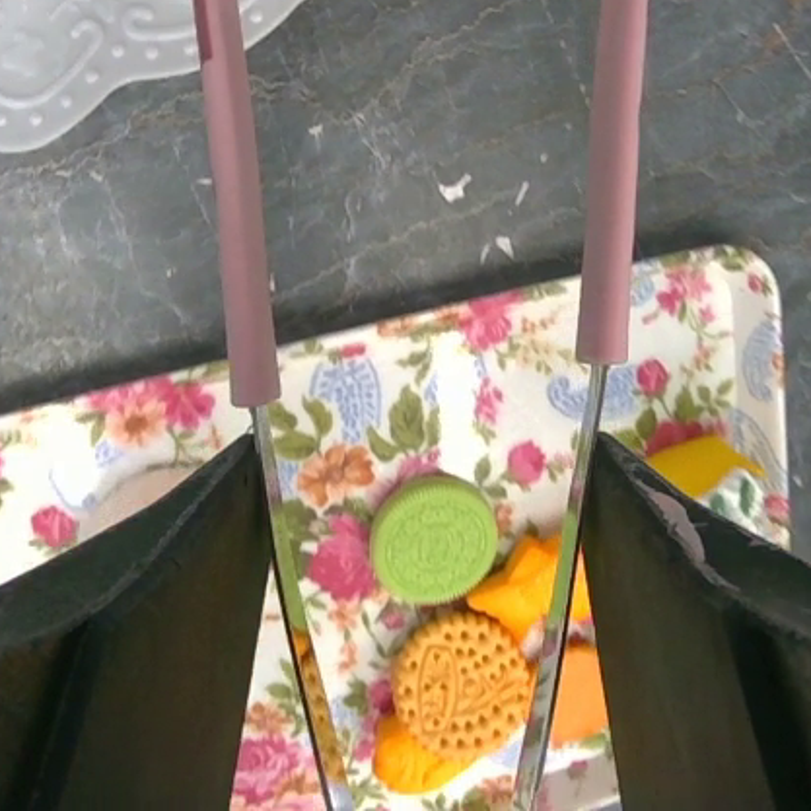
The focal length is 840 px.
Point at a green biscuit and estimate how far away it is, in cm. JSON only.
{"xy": [434, 537], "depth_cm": 28.2}
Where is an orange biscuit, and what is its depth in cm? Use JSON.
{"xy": [459, 681], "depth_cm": 28.7}
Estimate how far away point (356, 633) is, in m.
0.294
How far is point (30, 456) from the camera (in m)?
0.251
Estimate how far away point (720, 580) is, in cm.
8.4
